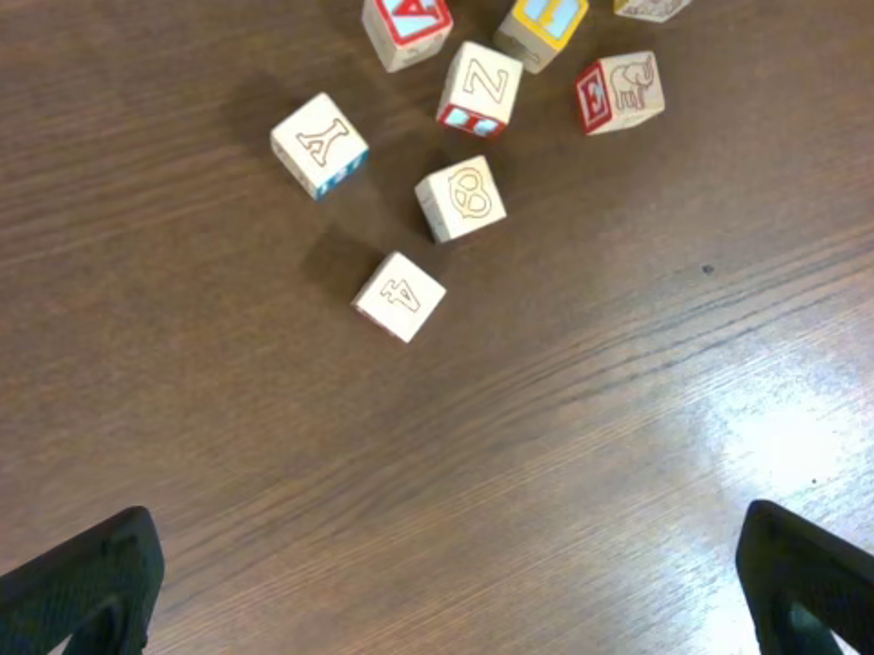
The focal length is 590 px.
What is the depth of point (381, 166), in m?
0.293
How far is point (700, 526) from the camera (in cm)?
34.3
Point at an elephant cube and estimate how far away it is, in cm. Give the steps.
Position in the image: (619, 91)
Edge pixels: (577, 101), (661, 83)
Apparent size = sqrt((661 - 577)^2 + (101 - 83)^2) = 86 px
True size: about 4.2 cm
Distance from the camera = focal length * true size / apparent size = 590 * 4.2 / 86 = 28.8 cm
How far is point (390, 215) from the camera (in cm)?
29.5
